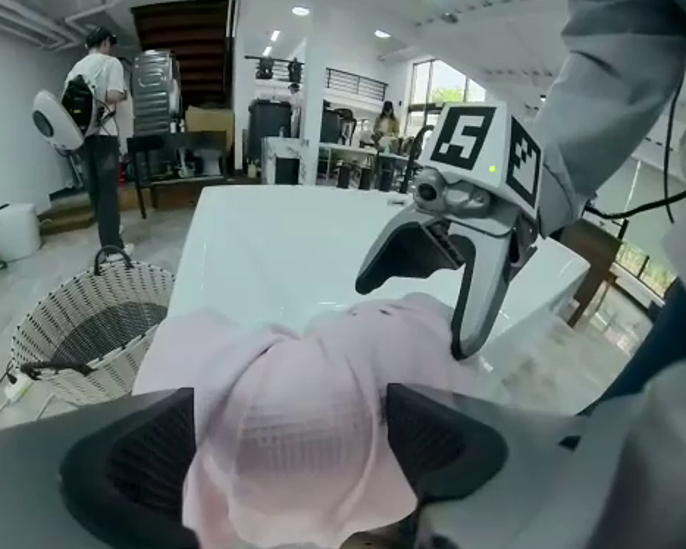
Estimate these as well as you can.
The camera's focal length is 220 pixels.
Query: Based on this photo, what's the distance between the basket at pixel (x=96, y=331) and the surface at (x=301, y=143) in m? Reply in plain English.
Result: Approximately 2.41 m.
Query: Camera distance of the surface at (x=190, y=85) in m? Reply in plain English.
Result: Approximately 2.48 m.
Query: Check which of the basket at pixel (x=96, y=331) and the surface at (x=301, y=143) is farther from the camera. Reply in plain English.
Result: That would be the surface at (x=301, y=143).
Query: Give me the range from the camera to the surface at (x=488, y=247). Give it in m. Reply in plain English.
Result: That's 0.15 m.
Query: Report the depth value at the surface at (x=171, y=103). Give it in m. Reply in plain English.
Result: I'd estimate 1.74 m.
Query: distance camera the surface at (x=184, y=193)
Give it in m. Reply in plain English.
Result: It's 2.12 m away.
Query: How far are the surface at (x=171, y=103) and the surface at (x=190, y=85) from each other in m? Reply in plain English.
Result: approx 1.42 m
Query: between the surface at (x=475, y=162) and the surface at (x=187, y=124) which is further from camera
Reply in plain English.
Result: It would be the surface at (x=187, y=124).
